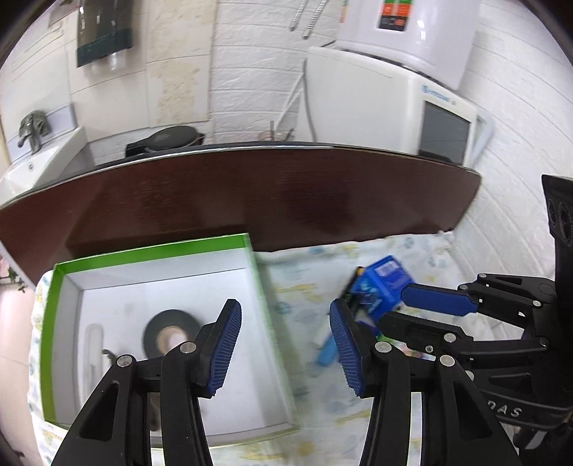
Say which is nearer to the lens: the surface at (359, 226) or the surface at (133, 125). surface at (359, 226)
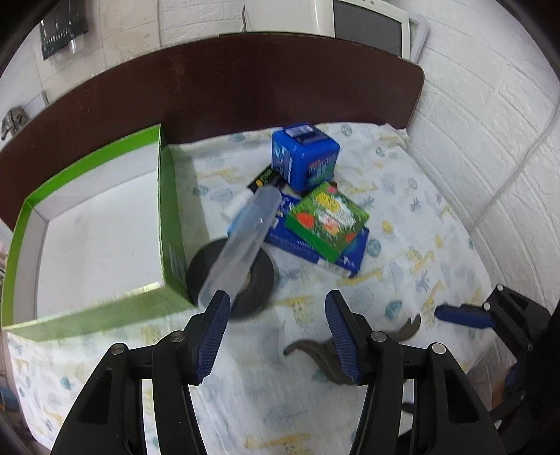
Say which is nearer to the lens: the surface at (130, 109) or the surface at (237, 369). surface at (237, 369)
